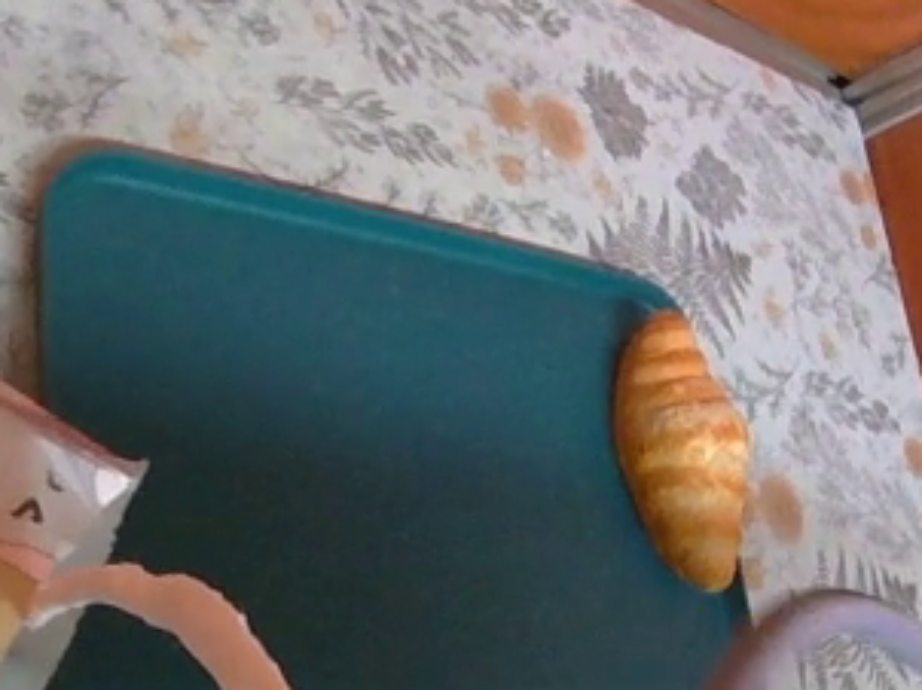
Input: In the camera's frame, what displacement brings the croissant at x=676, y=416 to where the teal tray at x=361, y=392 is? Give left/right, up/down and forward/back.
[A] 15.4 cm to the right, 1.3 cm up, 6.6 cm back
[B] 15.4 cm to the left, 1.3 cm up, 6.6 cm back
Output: [B]
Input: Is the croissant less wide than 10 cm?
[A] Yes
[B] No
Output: [A]
